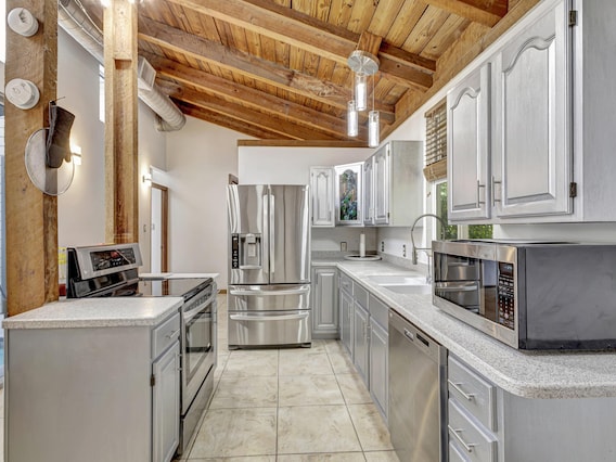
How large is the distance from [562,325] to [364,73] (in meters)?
2.08

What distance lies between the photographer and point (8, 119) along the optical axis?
5.51 feet

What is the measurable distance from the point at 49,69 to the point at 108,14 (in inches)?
52.5

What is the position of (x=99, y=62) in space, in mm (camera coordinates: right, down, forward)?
(-2528, -2039, 4103)

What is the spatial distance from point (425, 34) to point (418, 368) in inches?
92.4

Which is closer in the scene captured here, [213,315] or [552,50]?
[552,50]

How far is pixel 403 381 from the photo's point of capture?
178 cm

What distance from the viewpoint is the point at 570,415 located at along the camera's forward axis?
1.03 m

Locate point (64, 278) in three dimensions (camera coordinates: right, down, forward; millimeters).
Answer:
(-1349, 261, 1873)

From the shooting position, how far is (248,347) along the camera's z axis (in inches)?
148

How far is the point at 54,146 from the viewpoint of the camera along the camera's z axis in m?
1.73

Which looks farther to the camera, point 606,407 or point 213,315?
point 213,315

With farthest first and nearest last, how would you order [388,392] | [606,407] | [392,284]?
[392,284]
[388,392]
[606,407]

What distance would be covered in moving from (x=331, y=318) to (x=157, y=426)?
103 inches

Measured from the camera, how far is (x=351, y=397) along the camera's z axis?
2686mm

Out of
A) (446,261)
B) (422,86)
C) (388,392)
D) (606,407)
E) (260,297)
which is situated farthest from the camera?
(260,297)

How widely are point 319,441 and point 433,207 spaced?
2079mm

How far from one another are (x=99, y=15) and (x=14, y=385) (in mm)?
3571

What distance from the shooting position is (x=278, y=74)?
3.89 meters

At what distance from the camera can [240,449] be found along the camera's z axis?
2061 millimetres

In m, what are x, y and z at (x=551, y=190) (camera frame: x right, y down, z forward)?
(0.80, -0.13, 1.15)

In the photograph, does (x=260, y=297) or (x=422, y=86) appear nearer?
(x=422, y=86)

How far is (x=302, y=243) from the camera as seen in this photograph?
3734 mm
